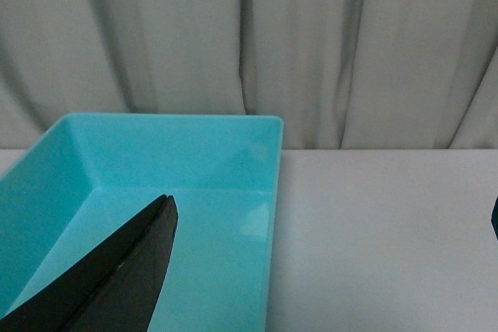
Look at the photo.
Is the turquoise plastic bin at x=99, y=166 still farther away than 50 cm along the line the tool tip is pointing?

no

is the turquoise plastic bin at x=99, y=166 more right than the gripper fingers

no

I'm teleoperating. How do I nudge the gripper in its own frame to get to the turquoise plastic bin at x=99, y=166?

23.6 cm left, 21.3 cm down, 29.1 cm forward

